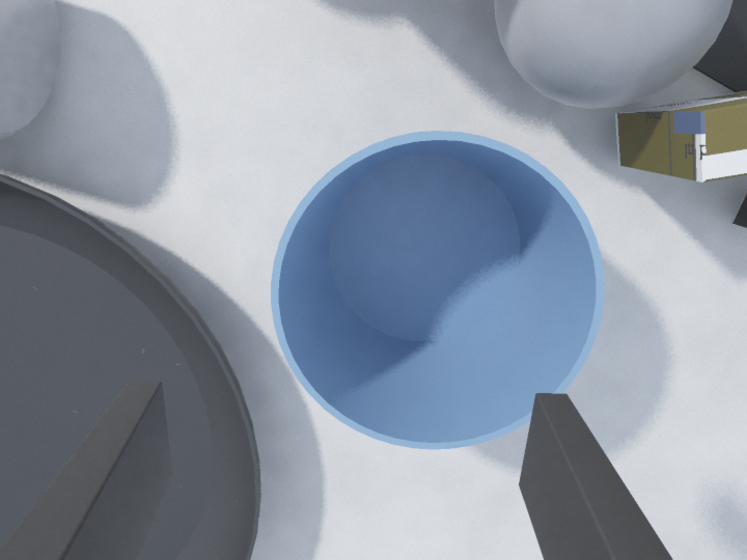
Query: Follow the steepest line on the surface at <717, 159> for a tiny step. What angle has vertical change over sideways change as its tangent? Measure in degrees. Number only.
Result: 0
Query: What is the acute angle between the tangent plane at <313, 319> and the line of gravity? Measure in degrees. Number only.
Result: 6
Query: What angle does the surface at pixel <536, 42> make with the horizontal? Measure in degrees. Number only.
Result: 62
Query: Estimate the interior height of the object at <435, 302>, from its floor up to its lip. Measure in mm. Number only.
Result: 70
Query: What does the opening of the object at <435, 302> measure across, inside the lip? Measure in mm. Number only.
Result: 96
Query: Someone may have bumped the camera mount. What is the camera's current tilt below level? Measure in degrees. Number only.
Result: 75
